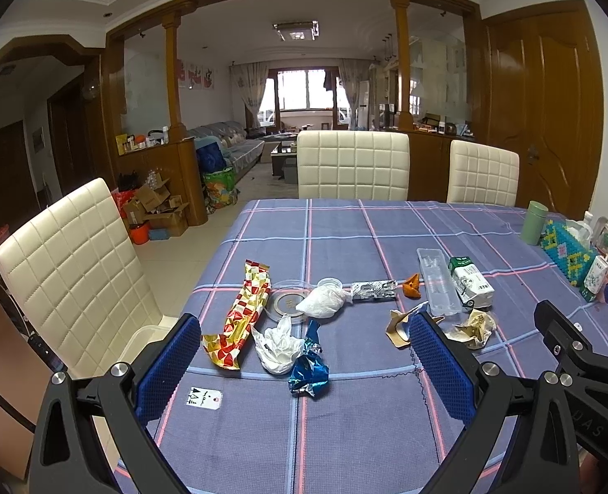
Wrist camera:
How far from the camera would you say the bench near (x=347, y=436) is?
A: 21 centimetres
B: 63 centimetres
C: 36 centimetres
A
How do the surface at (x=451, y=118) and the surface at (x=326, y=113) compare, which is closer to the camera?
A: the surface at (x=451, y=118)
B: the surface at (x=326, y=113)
A
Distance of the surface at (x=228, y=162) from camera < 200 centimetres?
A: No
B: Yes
A
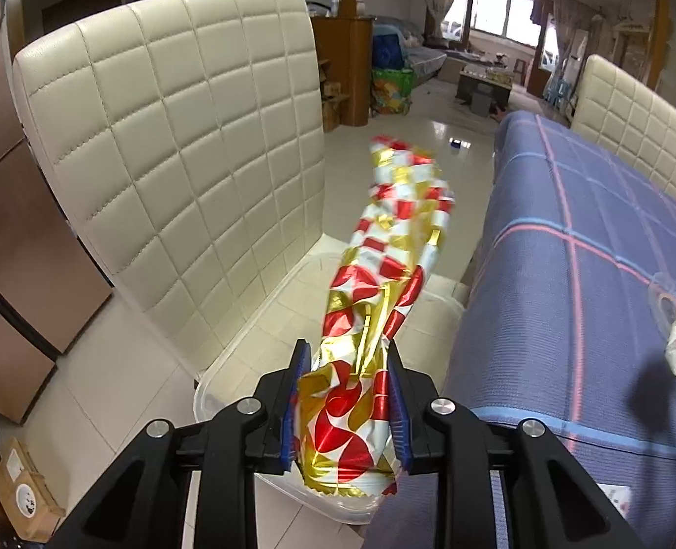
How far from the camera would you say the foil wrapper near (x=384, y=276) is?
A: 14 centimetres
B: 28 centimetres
A
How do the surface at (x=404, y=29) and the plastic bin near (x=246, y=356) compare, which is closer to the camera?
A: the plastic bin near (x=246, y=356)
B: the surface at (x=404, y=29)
A
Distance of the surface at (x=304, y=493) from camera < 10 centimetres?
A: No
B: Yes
A
